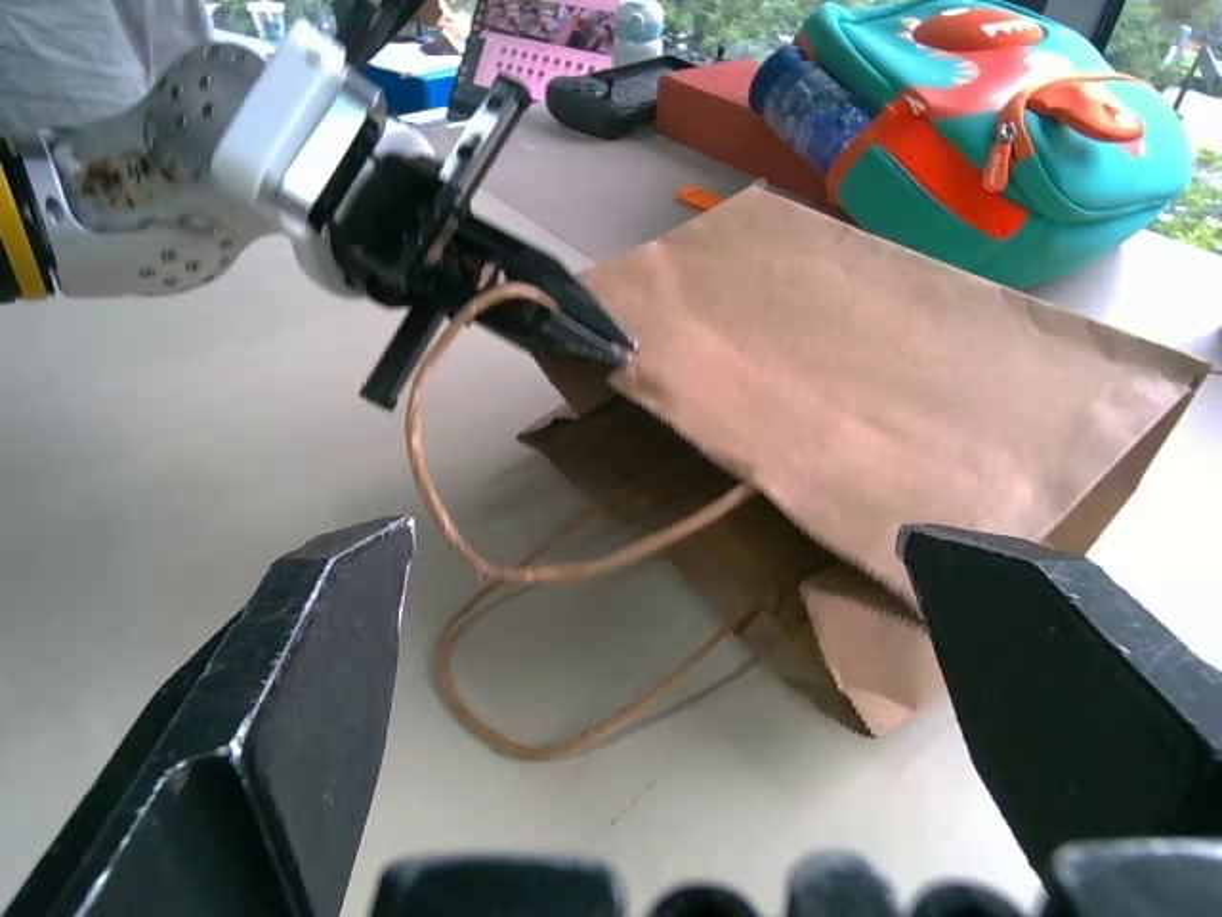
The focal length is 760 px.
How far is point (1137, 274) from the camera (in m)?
0.488
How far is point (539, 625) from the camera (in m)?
0.281
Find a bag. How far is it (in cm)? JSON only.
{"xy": [1012, 157], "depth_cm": 44.6}
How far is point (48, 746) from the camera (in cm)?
24.3
